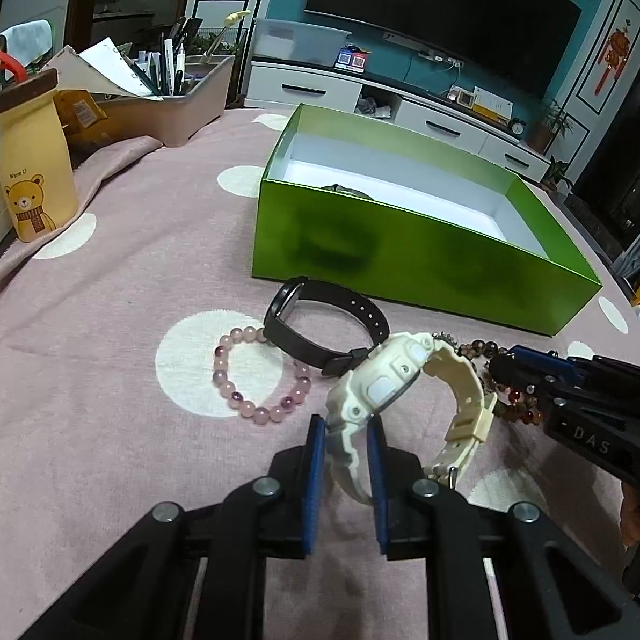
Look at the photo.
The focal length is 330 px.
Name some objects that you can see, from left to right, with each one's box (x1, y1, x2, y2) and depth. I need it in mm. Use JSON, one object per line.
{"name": "pink bead bracelet", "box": [212, 326, 311, 425], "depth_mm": 156}
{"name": "white tv cabinet", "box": [244, 57, 549, 181], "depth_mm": 1310}
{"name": "green box", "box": [252, 105, 601, 335], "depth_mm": 172}
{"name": "black smart band", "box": [264, 277, 389, 377], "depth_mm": 171}
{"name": "green potted plant", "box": [526, 100, 573, 154], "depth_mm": 1662}
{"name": "green potted plant", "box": [540, 157, 573, 192], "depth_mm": 2007}

